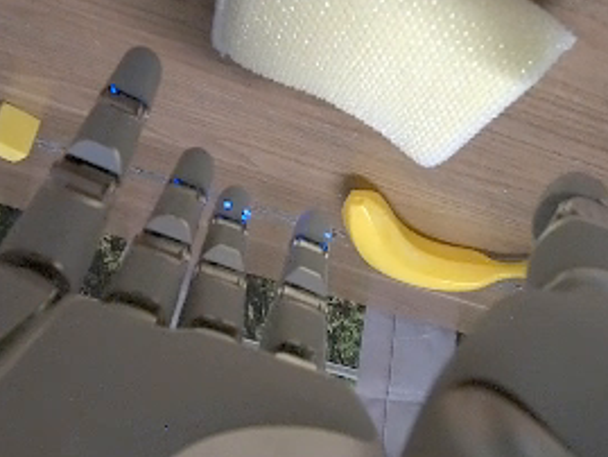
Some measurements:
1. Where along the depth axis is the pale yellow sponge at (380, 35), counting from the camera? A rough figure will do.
158 millimeters
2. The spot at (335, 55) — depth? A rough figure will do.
170 millimeters
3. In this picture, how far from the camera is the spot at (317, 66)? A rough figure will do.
178 millimeters
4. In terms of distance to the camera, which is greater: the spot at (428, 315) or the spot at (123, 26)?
the spot at (428, 315)
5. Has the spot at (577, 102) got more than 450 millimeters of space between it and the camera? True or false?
false
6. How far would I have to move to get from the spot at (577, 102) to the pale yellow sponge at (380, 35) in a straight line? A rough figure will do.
98 millimeters
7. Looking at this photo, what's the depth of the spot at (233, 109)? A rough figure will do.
265 millimeters
